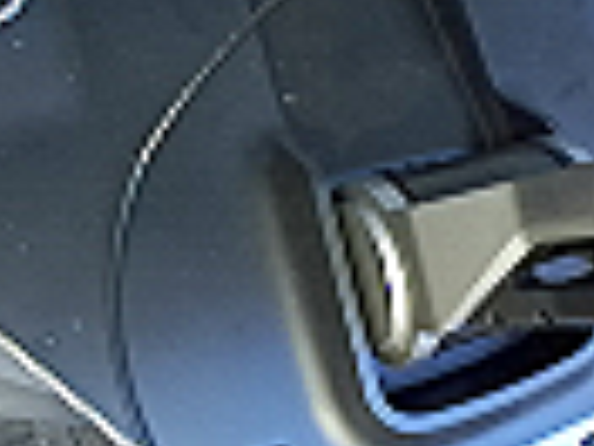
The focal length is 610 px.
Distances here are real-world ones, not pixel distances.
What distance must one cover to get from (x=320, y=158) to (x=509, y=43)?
0.686 feet

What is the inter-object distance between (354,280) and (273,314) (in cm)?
6.0

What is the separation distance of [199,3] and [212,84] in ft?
0.211

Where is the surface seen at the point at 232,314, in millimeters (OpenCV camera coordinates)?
(-41, 60, 403)

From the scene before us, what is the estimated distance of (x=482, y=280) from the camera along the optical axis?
0.299 metres

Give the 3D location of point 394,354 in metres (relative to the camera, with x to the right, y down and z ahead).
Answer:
(0.063, 0.084, 0.382)

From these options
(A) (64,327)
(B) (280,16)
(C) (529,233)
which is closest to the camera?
(C) (529,233)

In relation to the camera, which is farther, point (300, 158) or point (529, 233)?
point (300, 158)

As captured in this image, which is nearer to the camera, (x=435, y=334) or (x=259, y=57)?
(x=435, y=334)

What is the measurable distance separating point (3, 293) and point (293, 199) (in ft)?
0.601

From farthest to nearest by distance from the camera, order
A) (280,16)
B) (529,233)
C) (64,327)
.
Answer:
(280,16), (64,327), (529,233)

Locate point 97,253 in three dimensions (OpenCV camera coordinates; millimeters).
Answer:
(-122, 19, 392)

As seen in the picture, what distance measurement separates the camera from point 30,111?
0.402 m

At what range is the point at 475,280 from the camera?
11.87 inches

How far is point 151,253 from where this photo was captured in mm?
401

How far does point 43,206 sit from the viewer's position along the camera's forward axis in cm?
39.1

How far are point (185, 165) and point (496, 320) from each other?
22.9 cm

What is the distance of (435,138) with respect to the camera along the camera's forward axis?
0.511m

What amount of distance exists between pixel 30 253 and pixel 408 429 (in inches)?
10.26

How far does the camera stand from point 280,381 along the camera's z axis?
15.70 inches

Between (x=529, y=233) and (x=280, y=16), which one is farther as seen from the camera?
(x=280, y=16)

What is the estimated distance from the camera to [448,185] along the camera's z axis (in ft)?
1.228

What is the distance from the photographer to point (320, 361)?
401 millimetres
